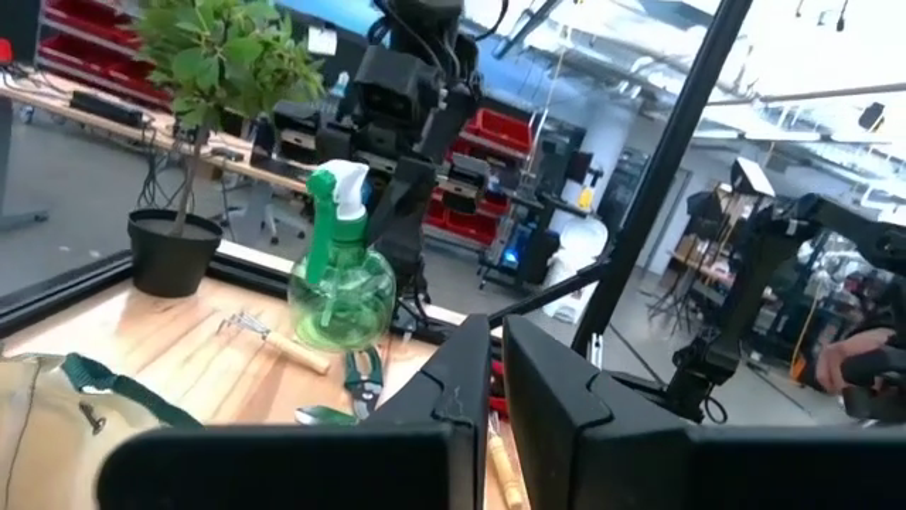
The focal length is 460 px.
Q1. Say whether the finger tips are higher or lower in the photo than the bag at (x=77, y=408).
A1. higher

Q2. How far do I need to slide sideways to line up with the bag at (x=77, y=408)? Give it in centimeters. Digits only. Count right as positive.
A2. -23.4

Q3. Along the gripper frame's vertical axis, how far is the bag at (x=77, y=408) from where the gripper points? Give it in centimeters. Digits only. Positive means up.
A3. -11.9

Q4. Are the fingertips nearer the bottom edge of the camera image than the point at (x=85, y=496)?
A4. no

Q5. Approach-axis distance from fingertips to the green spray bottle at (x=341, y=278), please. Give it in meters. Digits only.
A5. 0.231

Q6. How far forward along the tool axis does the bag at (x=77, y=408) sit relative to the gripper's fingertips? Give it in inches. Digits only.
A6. 4.9

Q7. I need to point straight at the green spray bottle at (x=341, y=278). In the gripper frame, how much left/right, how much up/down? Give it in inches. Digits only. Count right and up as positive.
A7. -3.9, -3.1

